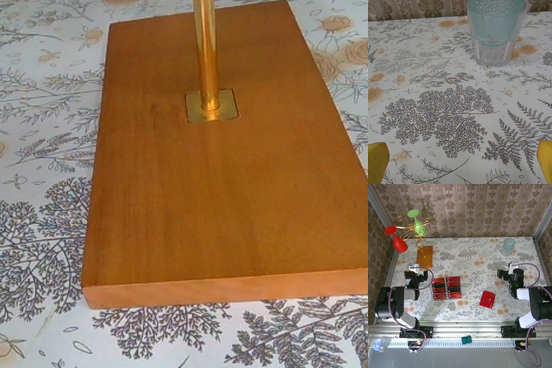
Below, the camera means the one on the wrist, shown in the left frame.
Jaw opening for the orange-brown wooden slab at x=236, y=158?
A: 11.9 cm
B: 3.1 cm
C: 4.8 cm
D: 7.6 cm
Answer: A
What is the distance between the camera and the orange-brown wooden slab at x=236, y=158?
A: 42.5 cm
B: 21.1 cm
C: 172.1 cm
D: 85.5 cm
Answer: B
